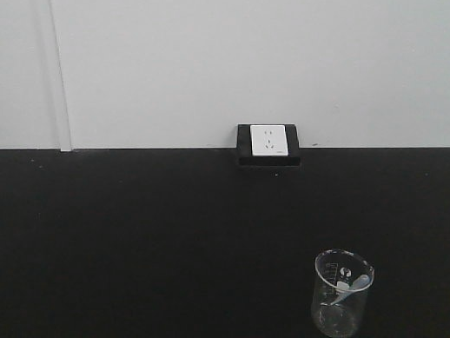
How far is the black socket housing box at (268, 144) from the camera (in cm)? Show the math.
True size ≈ 10.9 cm
Endpoints: (268, 123), (268, 166)
Apparent size = 166 - 123 = 43 px
Focal length ≈ 430 px
Distance = focal length × true size / apparent size = 430 × 10.9 / 43 = 109.0 cm
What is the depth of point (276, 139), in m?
1.033
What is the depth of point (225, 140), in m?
1.097
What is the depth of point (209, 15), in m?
0.965
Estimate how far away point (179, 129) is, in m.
1.087
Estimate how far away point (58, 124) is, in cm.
106.9
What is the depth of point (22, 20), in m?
0.972
